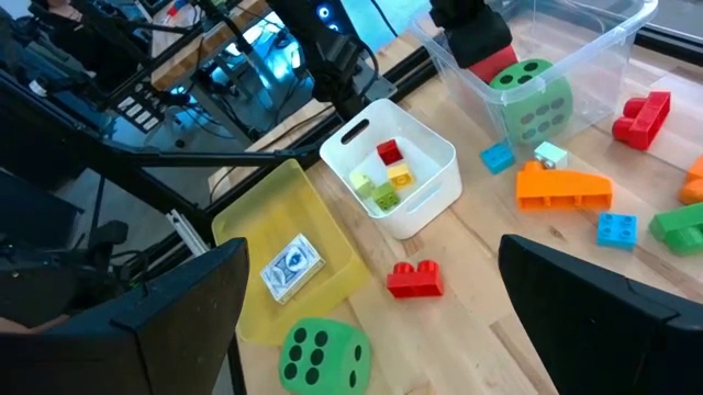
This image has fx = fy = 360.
Question: Distance, point <87, 80> to point <56, 88>? Give it in cm. Tell me briefly.
Answer: My estimate is 21.6cm.

Question: Determine whether point <363, 339> is positioned farther from the camera than point <56, 88>.
Answer: No

Question: Given point <204, 49> and point <225, 339>, return the one closer to the camera. Tell me briefly.
Answer: The closer one is point <225, 339>.

Question: depth from camera for point <304, 316>
Give it in cm. Tell me briefly.
Answer: Somewhere near 47.2cm.

Question: Calculate the distance from point <225, 339> to point <304, 316>. Give it in cm. Tell me briefly.
Answer: Best guess: 40.3cm.

